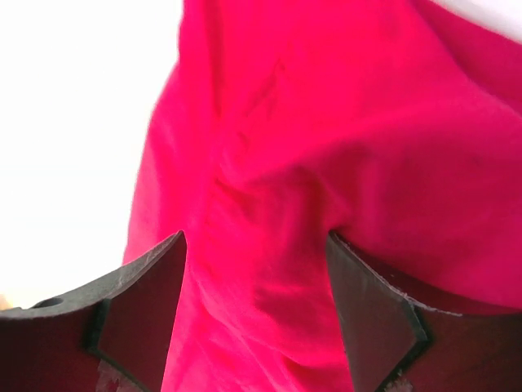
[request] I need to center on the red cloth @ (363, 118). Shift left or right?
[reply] Right
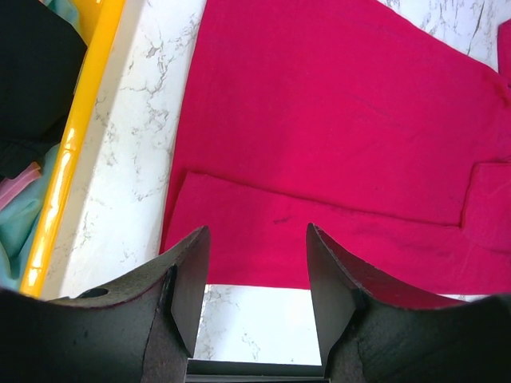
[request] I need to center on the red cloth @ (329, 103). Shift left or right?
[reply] Right
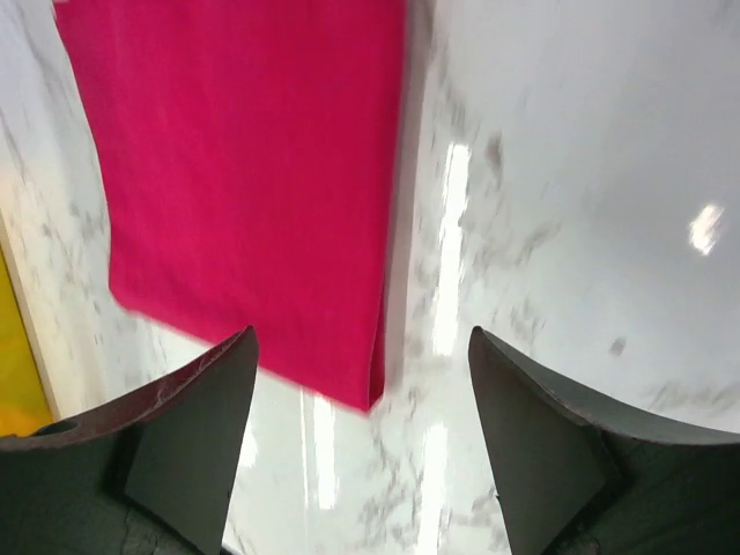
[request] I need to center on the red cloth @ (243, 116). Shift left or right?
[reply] Left
